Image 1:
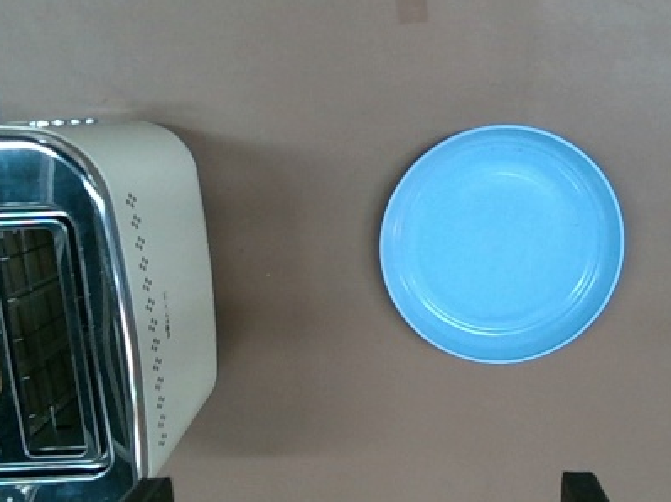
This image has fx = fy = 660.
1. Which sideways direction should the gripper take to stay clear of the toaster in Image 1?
Right.
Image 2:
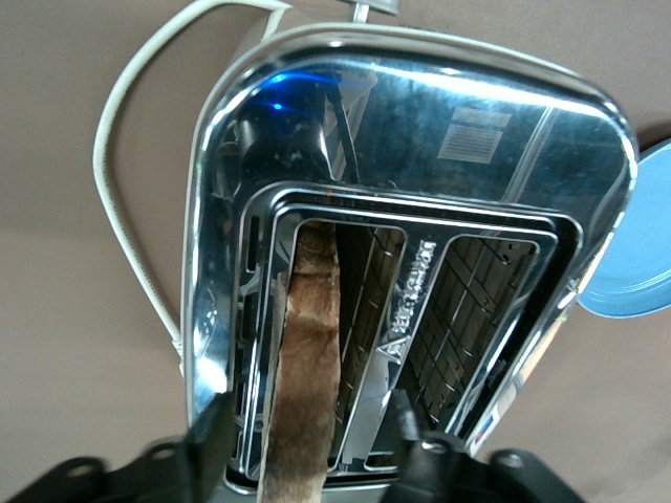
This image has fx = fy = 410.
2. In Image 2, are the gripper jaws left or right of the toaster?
Left.
